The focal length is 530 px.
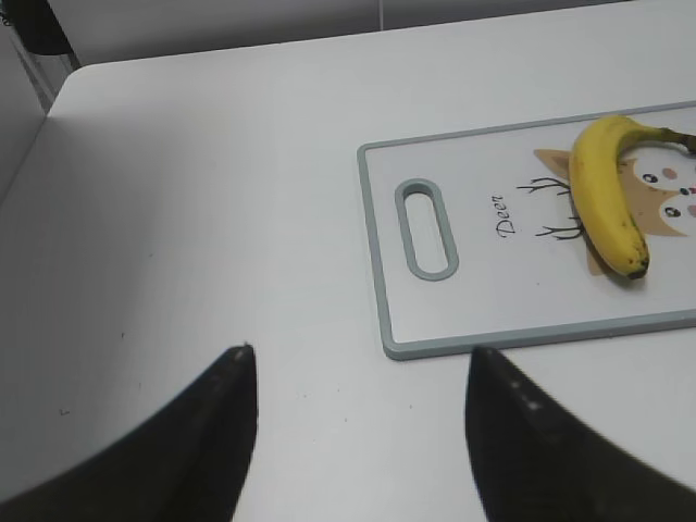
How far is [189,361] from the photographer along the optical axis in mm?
385

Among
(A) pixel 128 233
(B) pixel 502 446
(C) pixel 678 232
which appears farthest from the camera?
(A) pixel 128 233

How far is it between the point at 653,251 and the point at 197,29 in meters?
0.551

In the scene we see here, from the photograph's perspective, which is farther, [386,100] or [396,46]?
[396,46]

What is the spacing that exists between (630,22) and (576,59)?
102 millimetres

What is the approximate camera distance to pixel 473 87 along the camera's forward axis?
562 mm

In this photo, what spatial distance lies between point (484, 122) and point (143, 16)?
41.8 cm

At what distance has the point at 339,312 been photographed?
40.1 cm

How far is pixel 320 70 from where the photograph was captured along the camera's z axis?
60.8cm

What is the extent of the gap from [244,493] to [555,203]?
1.052 ft

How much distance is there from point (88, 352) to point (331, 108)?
1.069 feet

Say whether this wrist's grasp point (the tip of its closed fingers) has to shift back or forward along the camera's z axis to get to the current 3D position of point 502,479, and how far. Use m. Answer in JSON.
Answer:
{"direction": "back", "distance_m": 0.025}

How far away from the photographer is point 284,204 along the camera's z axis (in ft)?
1.565

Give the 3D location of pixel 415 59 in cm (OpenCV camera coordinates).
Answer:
(7.2, -20.8, 60.6)

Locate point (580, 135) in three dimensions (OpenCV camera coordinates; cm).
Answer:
(19.6, -9.2, 46.1)

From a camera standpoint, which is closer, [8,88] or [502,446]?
[502,446]

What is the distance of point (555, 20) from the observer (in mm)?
631

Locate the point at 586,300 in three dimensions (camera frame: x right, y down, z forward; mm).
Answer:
(168, 41, 385)

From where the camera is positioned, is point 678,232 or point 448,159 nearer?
point 678,232

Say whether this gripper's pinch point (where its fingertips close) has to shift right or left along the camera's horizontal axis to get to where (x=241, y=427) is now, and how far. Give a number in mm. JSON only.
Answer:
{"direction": "left", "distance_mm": 24}

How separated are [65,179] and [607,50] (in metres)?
0.577

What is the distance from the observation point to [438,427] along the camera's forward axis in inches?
13.43

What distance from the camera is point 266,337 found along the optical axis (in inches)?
15.44

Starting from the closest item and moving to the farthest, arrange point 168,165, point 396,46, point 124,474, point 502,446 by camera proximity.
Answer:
1. point 124,474
2. point 502,446
3. point 168,165
4. point 396,46

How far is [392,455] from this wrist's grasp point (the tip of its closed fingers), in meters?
0.235

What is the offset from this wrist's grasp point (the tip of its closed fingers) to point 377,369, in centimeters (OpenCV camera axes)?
(1.6, 5.5, 25.0)

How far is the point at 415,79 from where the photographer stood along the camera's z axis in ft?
1.901
